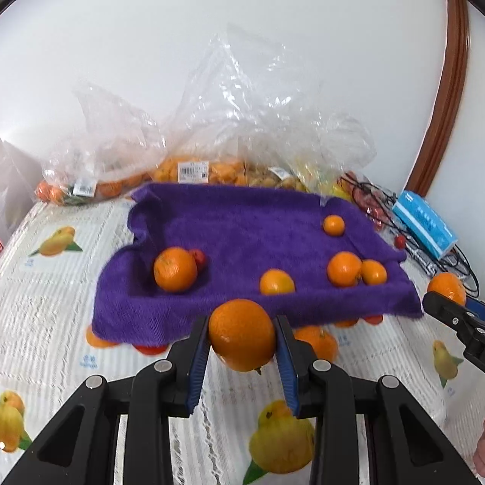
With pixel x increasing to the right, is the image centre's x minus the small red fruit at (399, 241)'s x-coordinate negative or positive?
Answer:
negative
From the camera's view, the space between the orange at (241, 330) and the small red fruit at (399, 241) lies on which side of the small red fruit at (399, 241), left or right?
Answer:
left
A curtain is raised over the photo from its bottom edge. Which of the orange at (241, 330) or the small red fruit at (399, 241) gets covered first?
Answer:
the orange
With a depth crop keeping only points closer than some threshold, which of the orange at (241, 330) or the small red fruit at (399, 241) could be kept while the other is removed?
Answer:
the orange
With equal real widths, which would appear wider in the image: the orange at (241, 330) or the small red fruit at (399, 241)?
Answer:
the orange
